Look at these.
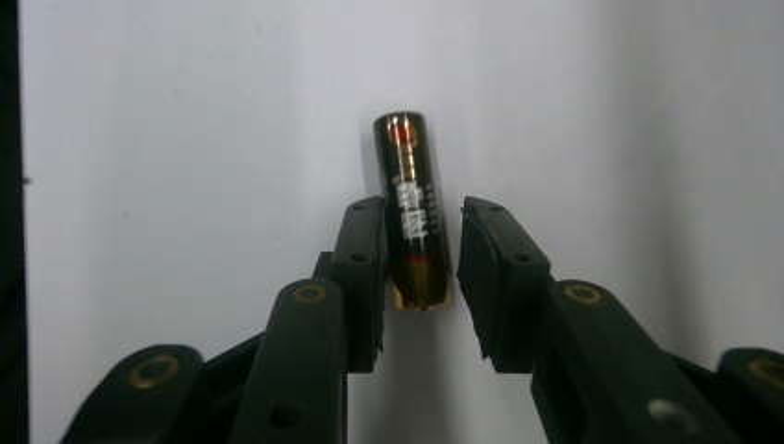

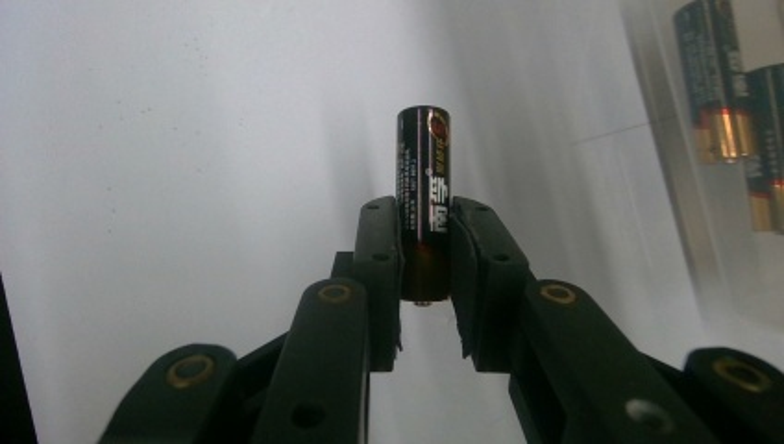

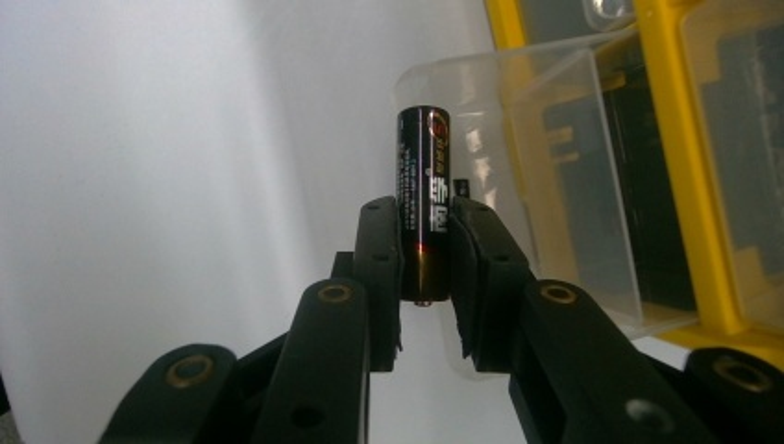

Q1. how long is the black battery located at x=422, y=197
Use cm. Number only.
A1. 5.1

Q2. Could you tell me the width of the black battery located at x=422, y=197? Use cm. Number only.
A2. 1.3

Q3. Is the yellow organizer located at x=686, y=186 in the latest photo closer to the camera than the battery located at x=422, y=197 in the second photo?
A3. no

